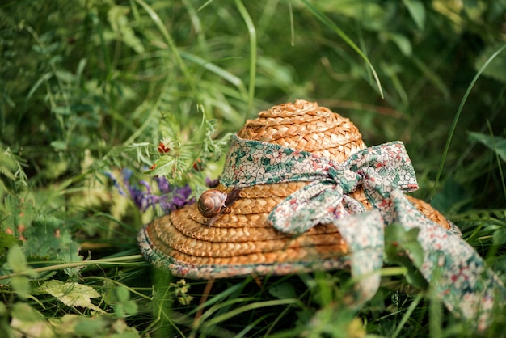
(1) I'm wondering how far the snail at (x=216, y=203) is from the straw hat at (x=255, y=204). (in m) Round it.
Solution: 0.03 m
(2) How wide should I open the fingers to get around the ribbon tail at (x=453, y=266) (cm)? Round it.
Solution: 4 cm
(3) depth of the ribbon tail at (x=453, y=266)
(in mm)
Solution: 576 mm
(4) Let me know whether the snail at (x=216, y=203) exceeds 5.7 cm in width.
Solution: No
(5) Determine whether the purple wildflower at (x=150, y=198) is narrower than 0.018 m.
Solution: No
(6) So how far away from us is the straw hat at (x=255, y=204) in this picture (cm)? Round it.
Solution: 64 cm
